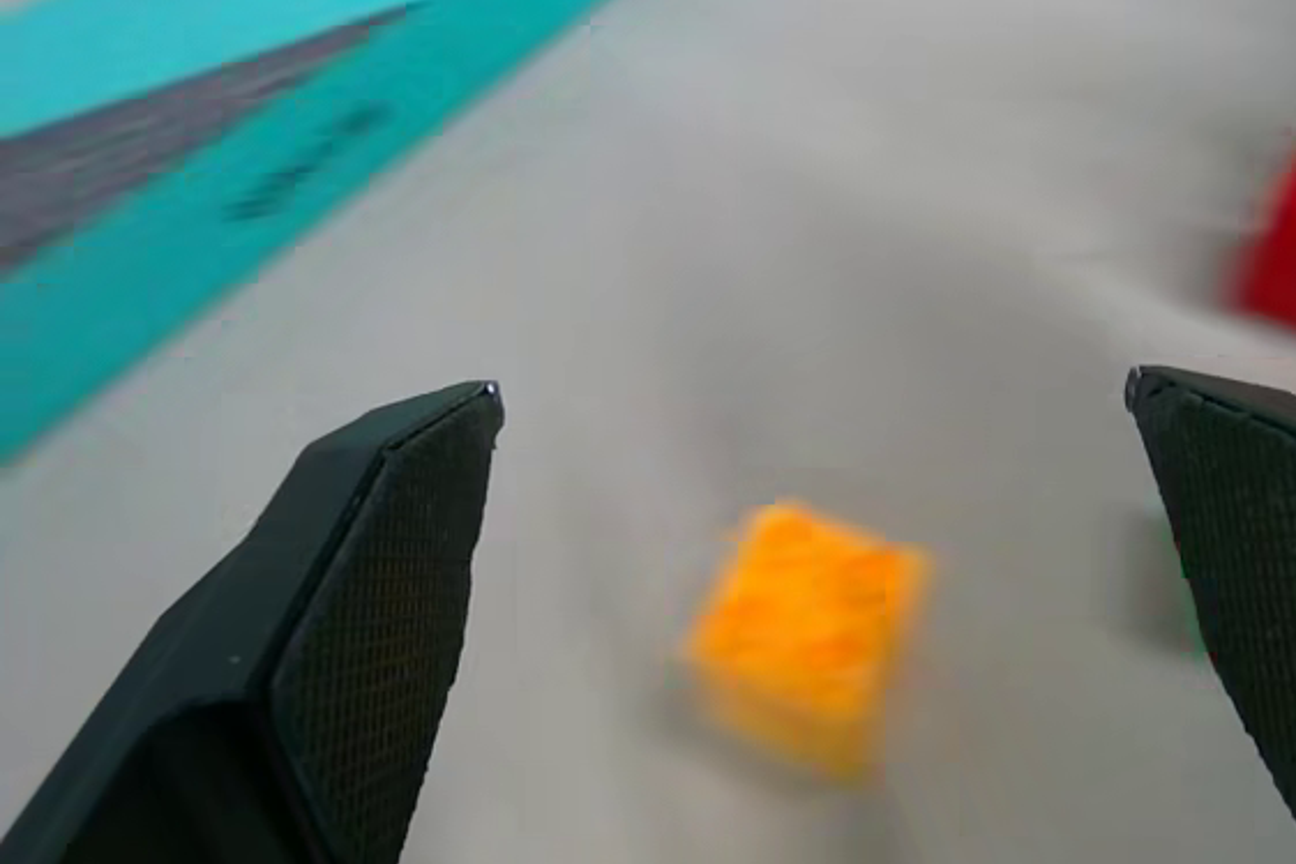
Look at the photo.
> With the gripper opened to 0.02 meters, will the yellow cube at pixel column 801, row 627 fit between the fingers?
no
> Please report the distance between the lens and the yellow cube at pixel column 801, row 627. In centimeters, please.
15.5 centimeters
